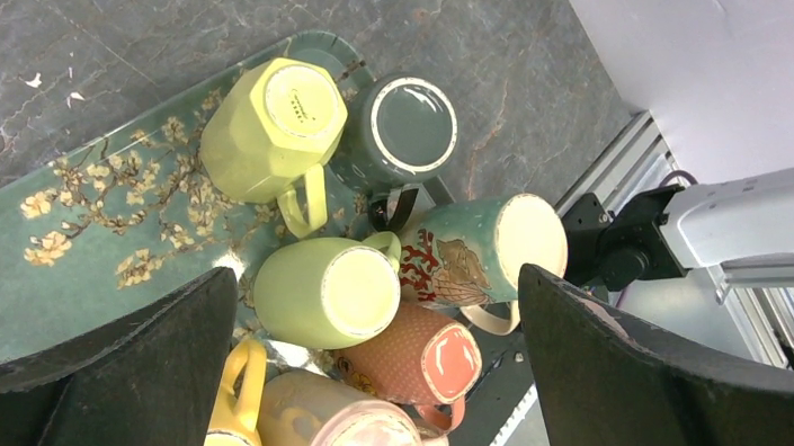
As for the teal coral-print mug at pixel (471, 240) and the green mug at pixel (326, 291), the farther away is the teal coral-print mug.
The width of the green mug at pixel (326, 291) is 71 mm.
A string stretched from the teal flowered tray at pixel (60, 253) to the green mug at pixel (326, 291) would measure 178 mm.
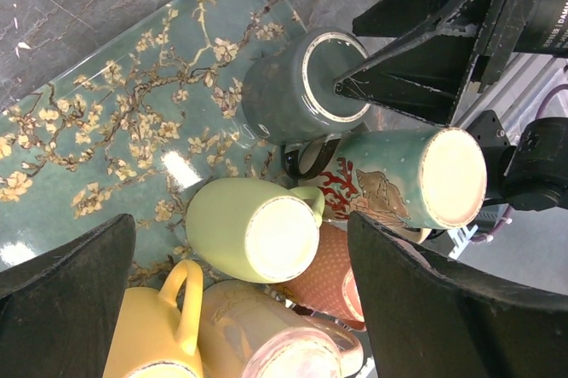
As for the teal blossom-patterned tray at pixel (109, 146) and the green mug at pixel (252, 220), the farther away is the teal blossom-patterned tray.
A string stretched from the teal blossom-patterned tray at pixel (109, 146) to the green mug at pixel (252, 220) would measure 141 mm.
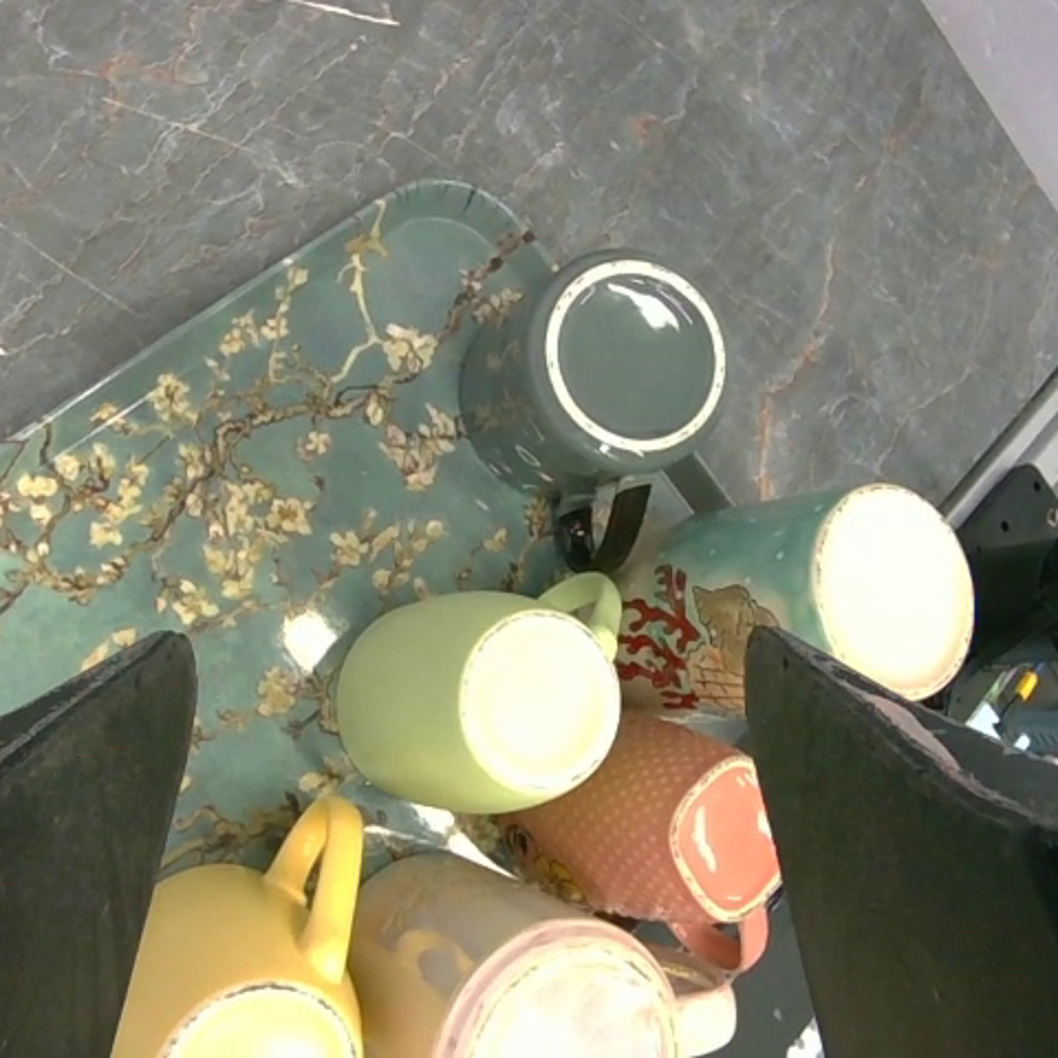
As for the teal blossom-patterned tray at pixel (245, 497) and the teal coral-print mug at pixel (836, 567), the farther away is the teal blossom-patterned tray.
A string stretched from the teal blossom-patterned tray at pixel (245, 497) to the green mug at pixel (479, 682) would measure 139 mm.
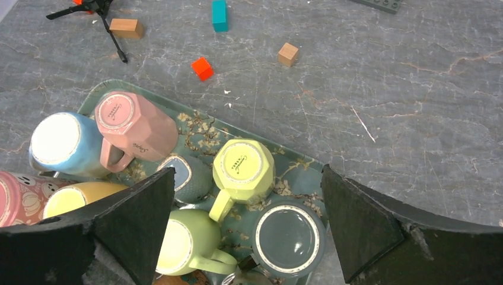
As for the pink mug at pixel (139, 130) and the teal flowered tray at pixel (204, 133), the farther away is the teal flowered tray.
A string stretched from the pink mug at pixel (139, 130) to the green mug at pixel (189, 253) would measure 164 mm.
